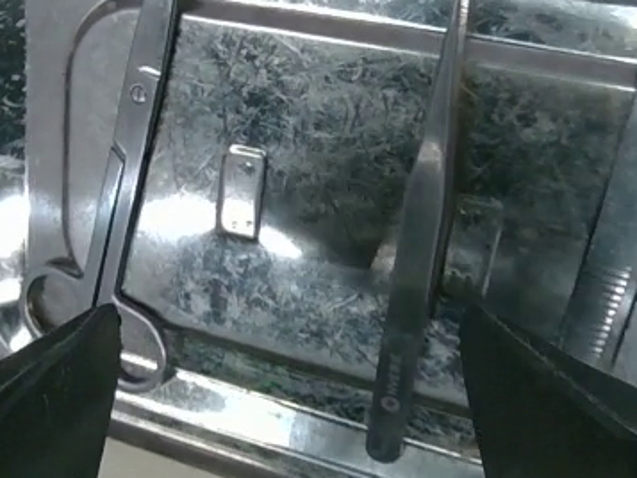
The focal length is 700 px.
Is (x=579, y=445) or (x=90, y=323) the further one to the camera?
(x=90, y=323)

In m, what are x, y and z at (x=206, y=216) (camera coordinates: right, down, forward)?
(-0.030, -0.006, 0.186)

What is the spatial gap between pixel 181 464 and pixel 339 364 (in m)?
0.066

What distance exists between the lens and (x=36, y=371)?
103 mm

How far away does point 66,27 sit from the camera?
0.594 feet

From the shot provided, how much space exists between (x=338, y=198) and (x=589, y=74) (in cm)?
6.3

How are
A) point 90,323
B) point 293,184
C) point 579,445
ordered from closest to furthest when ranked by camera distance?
1. point 579,445
2. point 90,323
3. point 293,184

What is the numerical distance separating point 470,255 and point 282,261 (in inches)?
1.89

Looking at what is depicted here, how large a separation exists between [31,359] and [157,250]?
8.7 centimetres

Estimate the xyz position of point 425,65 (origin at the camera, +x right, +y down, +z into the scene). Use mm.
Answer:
(24, -39, 158)

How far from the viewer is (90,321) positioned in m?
0.131

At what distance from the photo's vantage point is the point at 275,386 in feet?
0.642

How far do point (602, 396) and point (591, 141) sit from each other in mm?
75

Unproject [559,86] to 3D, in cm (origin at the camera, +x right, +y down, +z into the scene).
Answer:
(5.2, -3.3, 15.2)

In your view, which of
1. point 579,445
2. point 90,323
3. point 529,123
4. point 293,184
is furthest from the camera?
point 293,184

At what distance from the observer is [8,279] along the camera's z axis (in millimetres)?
212

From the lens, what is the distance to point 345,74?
16.4cm

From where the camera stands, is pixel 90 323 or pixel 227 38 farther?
pixel 227 38

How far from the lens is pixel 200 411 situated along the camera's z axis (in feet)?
0.676

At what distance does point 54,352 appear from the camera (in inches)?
4.41

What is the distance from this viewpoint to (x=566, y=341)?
0.548 ft

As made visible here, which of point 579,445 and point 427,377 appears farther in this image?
point 427,377

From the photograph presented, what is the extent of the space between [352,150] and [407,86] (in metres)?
0.020
